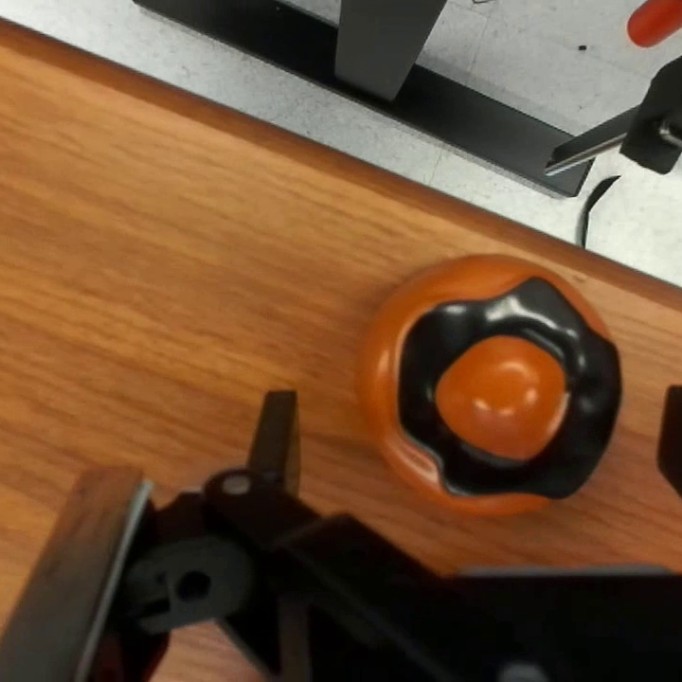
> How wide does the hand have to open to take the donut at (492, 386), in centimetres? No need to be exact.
Around 7 centimetres.
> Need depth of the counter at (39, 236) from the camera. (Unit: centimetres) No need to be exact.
Around 18 centimetres.
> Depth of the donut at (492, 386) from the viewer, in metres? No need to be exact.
Around 0.17 metres.
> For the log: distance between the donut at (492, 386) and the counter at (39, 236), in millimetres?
Around 124 millimetres.
